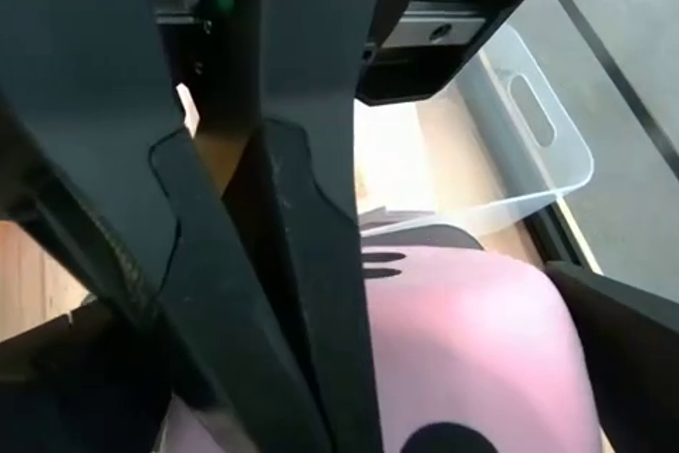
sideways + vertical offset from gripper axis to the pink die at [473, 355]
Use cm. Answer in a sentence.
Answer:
The in-plane displacement between the gripper axis and the pink die at [473, 355] amounts to 1.8 centimeters right and 0.6 centimeters down.
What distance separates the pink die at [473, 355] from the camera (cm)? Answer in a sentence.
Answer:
From the lens, the pink die at [473, 355] is about 9.2 centimeters away.
